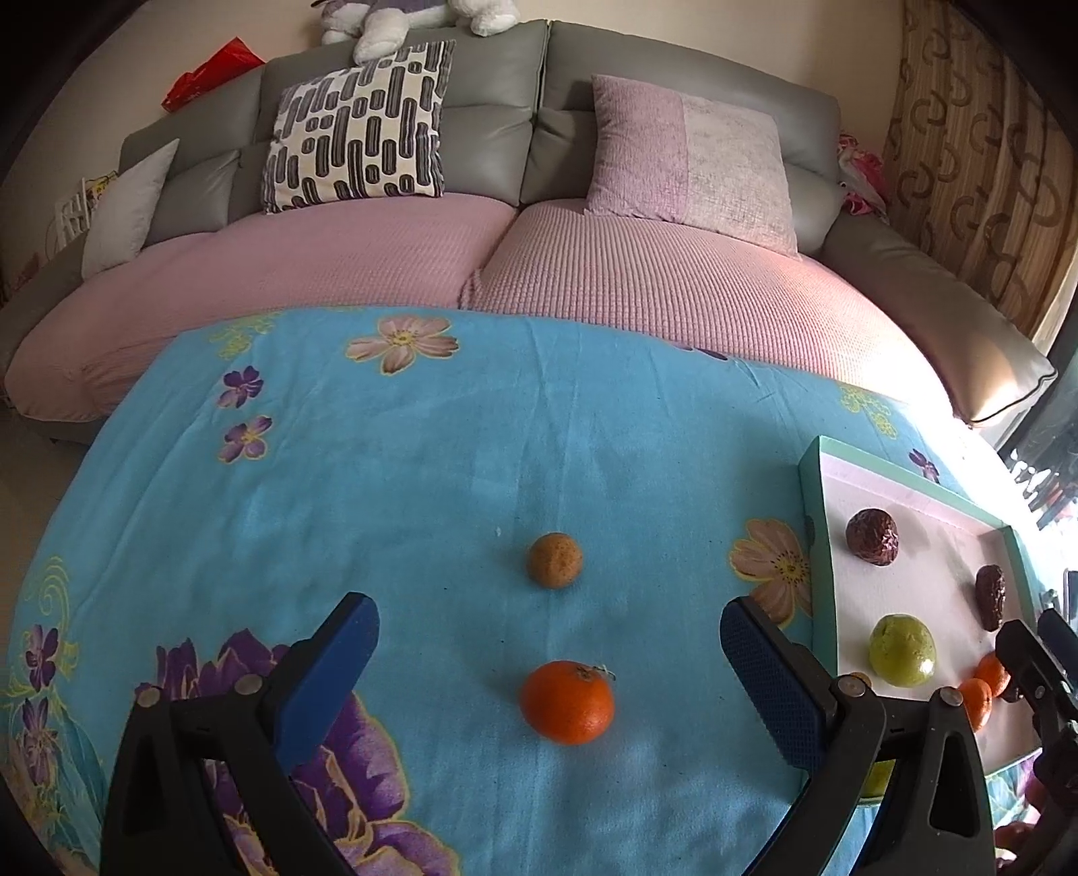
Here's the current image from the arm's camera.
I'm about to grab the small round tan fruit located at x=556, y=558. How wide is it? Answer in inches. A rough figure will do. Use a full sentence.
=> The true width of the small round tan fruit located at x=556, y=558 is 1 inch.
Which would the camera see as farther away: the small round tan fruit located at x=556, y=558 or the blue flowered cloth located at x=294, y=460? Use a full sentence.
=> When the small round tan fruit located at x=556, y=558 and the blue flowered cloth located at x=294, y=460 are compared by camera distance, the farther is the blue flowered cloth.
From the blue flowered cloth located at x=294, y=460, how far is the small round tan fruit located at x=556, y=558? Answer in inches. A rough figure will do. Use a full sentence.
=> The actual distance between the blue flowered cloth located at x=294, y=460 and the small round tan fruit located at x=556, y=558 is close to 7 inches.
